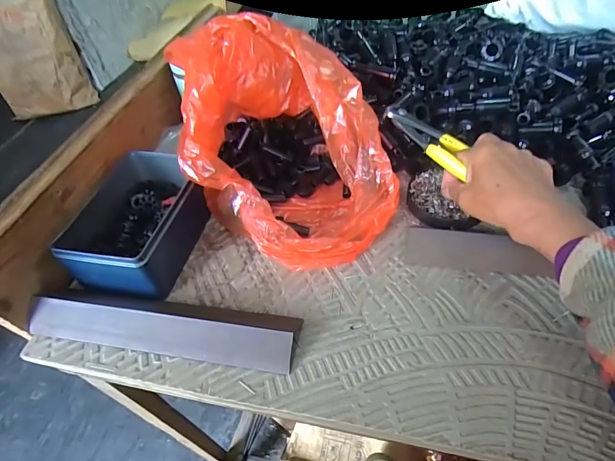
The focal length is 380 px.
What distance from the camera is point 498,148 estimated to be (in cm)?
33.5

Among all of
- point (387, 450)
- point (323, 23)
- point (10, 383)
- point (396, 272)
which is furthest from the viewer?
point (10, 383)

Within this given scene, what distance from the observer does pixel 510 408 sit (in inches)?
10.81

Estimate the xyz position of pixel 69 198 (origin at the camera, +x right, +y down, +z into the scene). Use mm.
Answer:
(-228, -31, 370)

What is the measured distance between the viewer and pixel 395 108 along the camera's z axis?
398 millimetres

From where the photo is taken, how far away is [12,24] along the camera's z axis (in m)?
2.057

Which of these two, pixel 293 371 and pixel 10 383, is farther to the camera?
pixel 10 383

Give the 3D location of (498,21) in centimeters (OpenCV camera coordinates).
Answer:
(34.9, -38.3, 69.6)

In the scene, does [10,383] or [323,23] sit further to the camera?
[10,383]

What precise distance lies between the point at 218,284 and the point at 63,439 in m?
1.069

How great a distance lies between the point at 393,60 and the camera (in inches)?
20.77

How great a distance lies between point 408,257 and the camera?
0.369 meters

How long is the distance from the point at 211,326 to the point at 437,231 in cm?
22.4

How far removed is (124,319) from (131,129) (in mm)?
235

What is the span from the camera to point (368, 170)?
406mm

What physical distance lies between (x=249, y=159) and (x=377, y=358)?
0.273m

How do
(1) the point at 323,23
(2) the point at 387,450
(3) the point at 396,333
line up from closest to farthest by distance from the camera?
(3) the point at 396,333, (1) the point at 323,23, (2) the point at 387,450

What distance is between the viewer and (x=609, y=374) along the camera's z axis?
0.784 feet

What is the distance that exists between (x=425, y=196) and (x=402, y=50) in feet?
0.801

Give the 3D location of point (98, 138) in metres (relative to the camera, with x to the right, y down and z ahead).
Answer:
(-0.217, -0.095, 0.402)

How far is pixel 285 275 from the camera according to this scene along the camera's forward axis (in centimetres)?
36.9

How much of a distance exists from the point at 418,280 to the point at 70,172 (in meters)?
0.346

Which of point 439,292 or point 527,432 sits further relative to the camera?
point 439,292
